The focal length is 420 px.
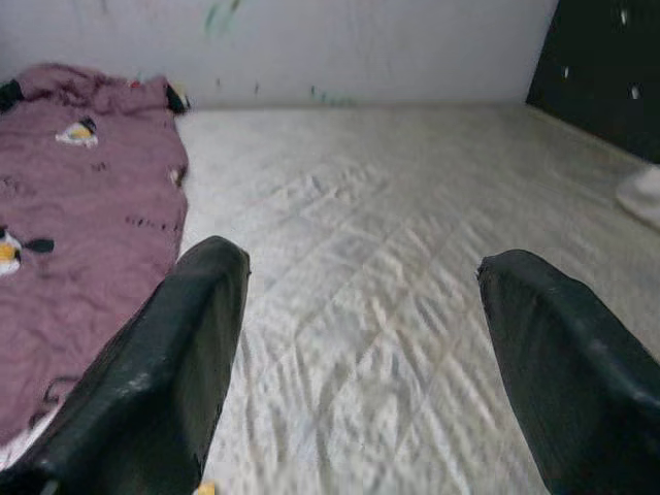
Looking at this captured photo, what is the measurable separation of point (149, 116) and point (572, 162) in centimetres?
119.1

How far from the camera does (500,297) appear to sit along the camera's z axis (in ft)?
0.30

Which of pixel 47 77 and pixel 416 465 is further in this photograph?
pixel 47 77

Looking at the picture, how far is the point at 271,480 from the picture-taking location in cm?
43.2

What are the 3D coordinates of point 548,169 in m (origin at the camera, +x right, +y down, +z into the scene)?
(0.591, -0.197, 1.133)

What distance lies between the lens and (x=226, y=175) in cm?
97.8

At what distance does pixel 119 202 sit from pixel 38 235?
147 mm

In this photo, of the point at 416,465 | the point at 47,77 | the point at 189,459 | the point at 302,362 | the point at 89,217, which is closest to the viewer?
the point at 189,459

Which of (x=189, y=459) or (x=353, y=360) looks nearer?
(x=189, y=459)

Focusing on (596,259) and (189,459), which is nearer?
(189,459)

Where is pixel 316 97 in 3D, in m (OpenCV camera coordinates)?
(-0.050, -0.493, 1.421)

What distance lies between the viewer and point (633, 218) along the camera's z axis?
94.0 centimetres

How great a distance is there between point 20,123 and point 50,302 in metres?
0.69

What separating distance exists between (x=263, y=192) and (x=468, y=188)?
487 millimetres

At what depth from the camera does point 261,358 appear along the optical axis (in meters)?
0.56

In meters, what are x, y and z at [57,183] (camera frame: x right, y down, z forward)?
(-0.557, -0.120, 0.846)

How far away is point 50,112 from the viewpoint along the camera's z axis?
106.4 cm

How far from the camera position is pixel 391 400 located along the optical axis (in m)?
0.52

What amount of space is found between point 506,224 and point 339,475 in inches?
25.12

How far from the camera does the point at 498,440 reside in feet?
1.58

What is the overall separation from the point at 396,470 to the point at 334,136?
953 millimetres

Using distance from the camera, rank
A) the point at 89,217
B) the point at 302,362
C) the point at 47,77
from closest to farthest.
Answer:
the point at 302,362 → the point at 89,217 → the point at 47,77

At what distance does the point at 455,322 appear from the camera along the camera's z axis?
634mm
